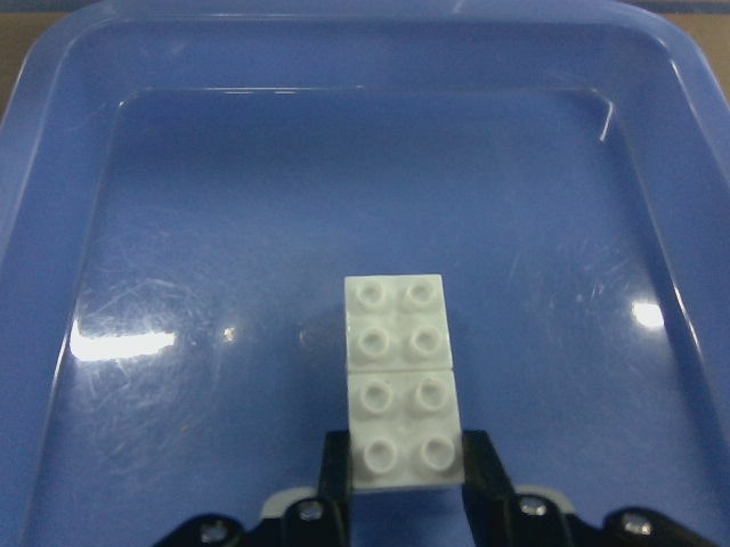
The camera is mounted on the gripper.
Operator: Using the camera on my hand, how far up or down is the blue tray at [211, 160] from where I point?
Robot: 0.10 m up
Operator: how far ahead along the gripper direction is the blue tray
Robot: 0.06 m
Operator: how much left or right till im lined up with the blue tray
Robot: 0.08 m left
